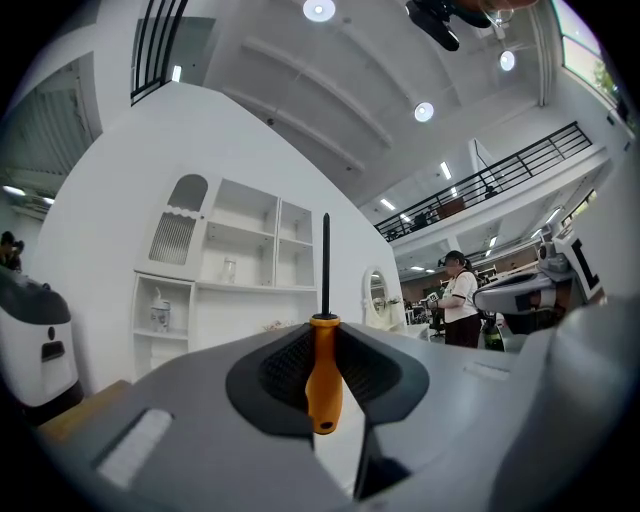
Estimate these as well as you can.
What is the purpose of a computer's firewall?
A firewall monitors network traffic and blocks connections that are not permitted.
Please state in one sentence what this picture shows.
The picture shows a gripper holding a screwdriver upright in a bright indoor space, with white shelving and a person in the background.
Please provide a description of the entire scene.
A wide-angle camera looks past a grey gripper that holds a screwdriver with an orange handle. Behind it stand a white wall and a white shelving unit, while a person in a light top and dark trousers stands to the right. The large room has a high ceiling with round lights and an upper level bordered by a black railing.
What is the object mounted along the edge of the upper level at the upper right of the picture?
It is a black metal railing.
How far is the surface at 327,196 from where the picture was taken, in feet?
5.7 feet
